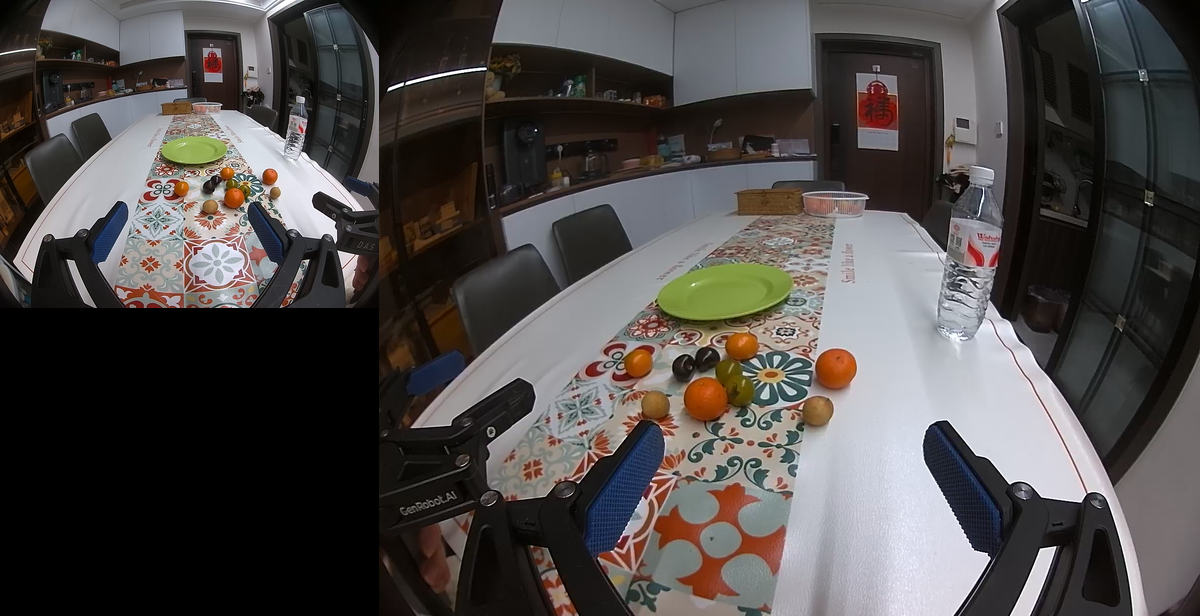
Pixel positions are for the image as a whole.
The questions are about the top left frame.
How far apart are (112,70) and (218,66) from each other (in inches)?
70.96

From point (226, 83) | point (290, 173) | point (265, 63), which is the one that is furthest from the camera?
point (226, 83)

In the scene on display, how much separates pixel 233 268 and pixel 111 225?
17.9 cm

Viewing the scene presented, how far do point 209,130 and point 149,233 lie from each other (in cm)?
59.7

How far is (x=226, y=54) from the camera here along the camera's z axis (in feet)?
6.636

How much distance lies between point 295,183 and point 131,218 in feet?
1.327

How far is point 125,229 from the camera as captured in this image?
0.228m

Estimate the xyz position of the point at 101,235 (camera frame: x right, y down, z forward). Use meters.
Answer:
(-0.049, 0.043, 0.064)

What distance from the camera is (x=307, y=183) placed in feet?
0.989

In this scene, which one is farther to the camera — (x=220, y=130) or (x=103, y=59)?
(x=103, y=59)

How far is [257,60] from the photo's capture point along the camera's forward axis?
6.041 ft

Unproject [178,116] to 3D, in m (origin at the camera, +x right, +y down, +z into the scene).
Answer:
(-0.072, -0.356, 1.123)

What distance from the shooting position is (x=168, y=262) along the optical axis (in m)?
0.175

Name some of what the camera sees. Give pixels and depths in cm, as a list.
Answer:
- table (100, 180): 37.1 cm
- green plate (193, 150): 50.7 cm

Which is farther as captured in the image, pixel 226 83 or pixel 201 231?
pixel 226 83

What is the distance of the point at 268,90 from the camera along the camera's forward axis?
1783mm

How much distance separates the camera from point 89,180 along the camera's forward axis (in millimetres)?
373

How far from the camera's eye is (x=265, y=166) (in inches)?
15.49
